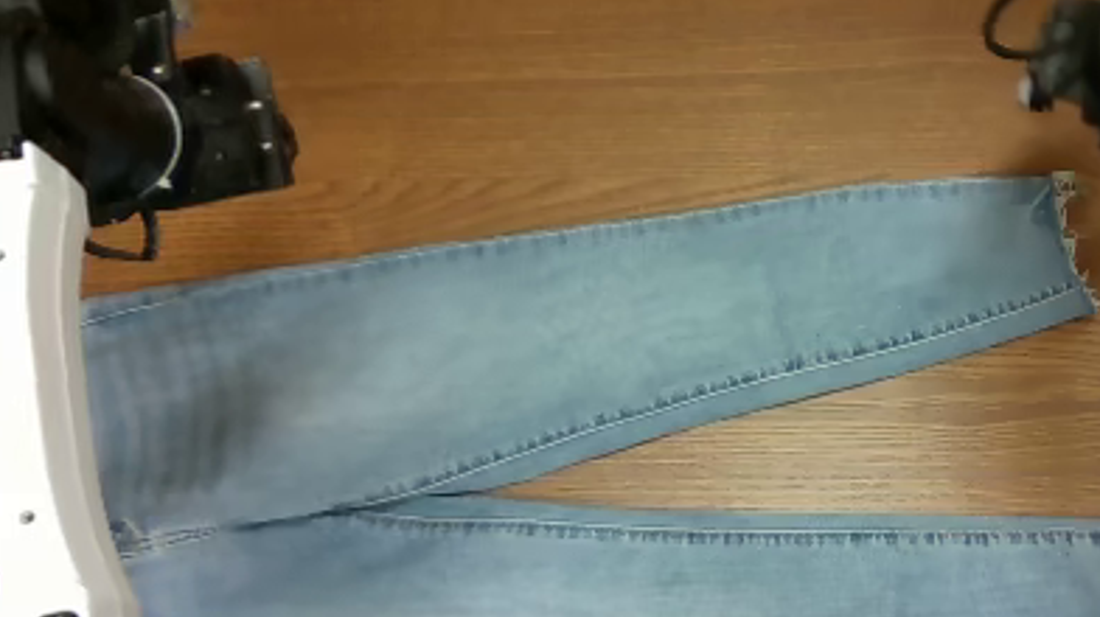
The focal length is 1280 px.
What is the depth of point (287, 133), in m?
0.715
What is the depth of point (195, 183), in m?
0.635
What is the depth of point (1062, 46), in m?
0.793
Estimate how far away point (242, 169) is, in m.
0.632
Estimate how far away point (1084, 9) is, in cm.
79.7
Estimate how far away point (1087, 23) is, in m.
0.795
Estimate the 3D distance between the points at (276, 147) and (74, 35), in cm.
10.7
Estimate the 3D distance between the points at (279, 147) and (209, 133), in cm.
3.5
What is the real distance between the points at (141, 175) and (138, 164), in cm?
1.0
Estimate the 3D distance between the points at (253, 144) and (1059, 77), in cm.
47.1
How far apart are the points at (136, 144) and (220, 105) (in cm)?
6.0
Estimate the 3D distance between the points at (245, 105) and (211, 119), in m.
0.024
